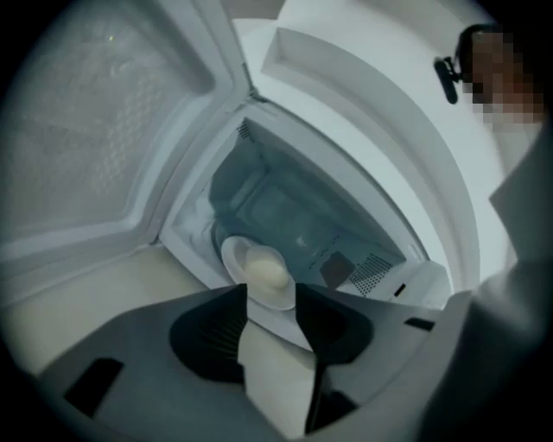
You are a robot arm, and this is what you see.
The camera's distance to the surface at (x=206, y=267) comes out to 0.15 m.
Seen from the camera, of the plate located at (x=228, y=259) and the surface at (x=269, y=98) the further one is the plate located at (x=228, y=259).
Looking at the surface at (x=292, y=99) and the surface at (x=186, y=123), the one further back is the surface at (x=292, y=99).
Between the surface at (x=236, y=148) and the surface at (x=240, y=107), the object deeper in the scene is the surface at (x=236, y=148).
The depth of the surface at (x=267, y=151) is 0.23 m.
